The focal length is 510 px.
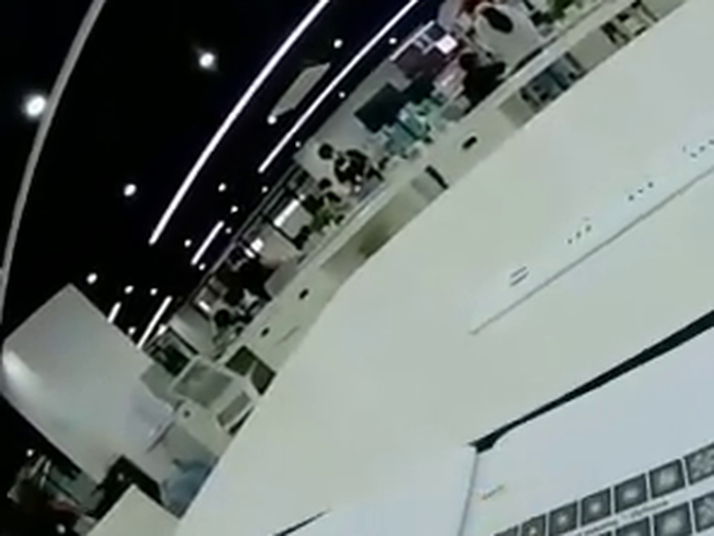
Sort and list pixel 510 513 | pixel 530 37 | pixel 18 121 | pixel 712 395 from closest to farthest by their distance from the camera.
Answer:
pixel 712 395 → pixel 510 513 → pixel 18 121 → pixel 530 37

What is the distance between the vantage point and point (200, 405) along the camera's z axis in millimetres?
3197

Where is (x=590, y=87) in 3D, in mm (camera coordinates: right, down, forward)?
(309, -263, 617)

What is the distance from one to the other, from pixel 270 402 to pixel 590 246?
1.619 ft

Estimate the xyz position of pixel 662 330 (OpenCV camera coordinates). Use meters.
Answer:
(0.099, 0.015, 0.143)

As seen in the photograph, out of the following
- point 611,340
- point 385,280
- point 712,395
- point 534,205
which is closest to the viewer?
point 712,395

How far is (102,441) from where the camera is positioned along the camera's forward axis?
3826mm

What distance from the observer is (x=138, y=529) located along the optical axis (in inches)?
61.42

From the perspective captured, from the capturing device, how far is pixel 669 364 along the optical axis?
11.8 cm

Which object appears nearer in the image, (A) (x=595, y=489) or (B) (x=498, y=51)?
(A) (x=595, y=489)

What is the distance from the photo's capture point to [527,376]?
0.626 ft

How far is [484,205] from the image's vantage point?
53.3 centimetres

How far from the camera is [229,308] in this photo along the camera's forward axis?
16.725 ft

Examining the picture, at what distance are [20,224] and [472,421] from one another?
404.5cm

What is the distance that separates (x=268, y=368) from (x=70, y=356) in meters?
2.322

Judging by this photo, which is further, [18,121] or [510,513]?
[18,121]

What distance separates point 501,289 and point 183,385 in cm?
324.9

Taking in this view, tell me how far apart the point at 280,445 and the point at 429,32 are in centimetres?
494.0

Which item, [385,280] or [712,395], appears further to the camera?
[385,280]

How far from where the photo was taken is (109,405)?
397.7 cm

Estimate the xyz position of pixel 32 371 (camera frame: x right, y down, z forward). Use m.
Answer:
(-2.932, 0.765, 3.862)

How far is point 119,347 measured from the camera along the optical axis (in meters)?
4.416

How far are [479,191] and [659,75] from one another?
10.86 inches
